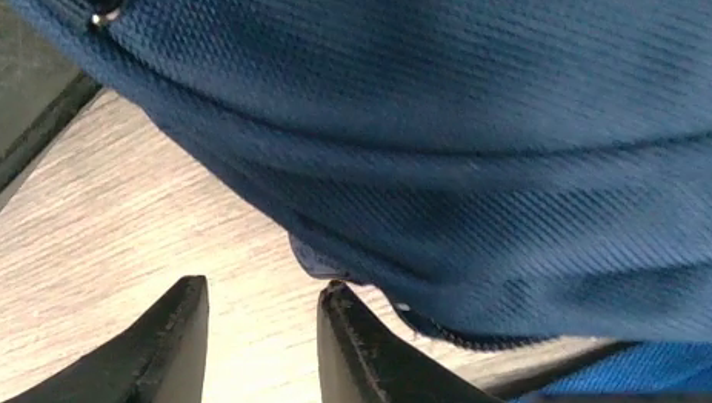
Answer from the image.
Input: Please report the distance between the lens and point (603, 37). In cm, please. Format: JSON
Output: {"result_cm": 7.2}
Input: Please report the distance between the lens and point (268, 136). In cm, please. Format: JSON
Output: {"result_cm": 8.8}
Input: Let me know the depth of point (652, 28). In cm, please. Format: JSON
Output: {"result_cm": 7.1}
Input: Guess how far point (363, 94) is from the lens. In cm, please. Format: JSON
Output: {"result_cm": 8.2}
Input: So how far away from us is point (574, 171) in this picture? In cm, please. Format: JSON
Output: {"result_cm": 8.2}
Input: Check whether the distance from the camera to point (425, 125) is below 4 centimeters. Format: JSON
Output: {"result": false}
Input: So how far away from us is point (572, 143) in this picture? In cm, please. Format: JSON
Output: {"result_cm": 8.0}
